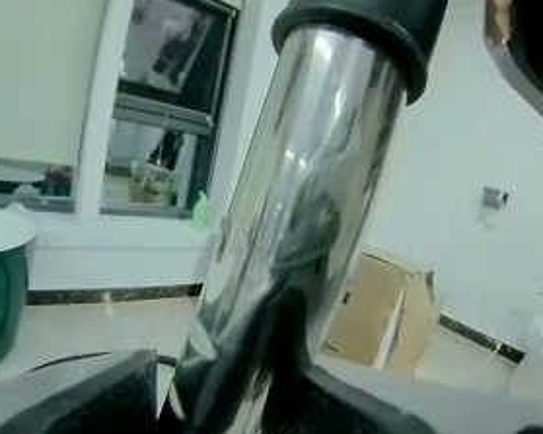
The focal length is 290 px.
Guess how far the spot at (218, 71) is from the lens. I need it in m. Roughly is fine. Roughly 1.8 m
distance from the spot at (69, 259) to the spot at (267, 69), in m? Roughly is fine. Roughly 1.6 m
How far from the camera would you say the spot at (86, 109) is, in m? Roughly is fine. Roughly 1.2 m
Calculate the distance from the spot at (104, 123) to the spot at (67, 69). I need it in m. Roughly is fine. Roughly 0.4 m
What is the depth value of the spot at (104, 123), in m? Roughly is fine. Roughly 1.2 m
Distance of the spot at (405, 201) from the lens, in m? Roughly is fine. Roughly 2.4 m
